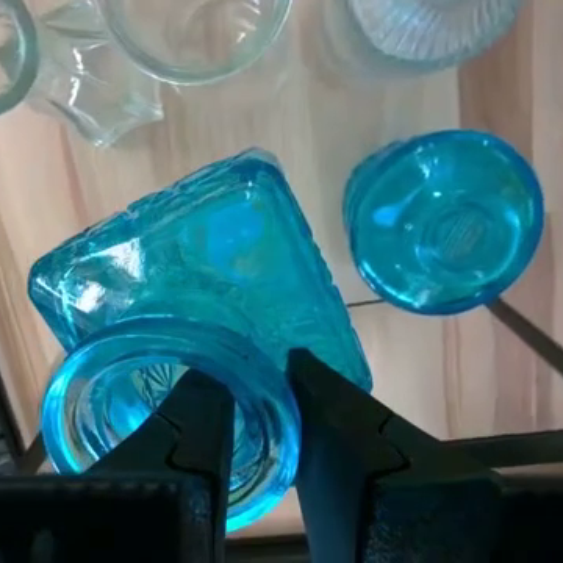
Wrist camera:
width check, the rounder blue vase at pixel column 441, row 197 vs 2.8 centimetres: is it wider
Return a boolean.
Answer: True
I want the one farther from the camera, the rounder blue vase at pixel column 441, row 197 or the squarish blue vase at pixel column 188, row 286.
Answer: The rounder blue vase.
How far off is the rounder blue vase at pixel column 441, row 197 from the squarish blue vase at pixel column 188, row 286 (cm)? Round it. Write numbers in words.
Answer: Eleven centimetres.
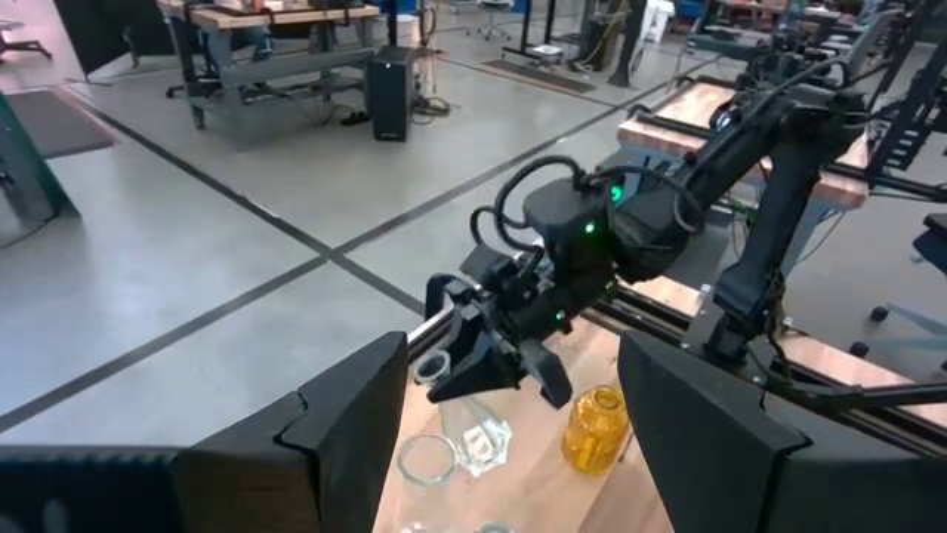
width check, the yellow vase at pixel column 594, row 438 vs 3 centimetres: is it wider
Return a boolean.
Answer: True
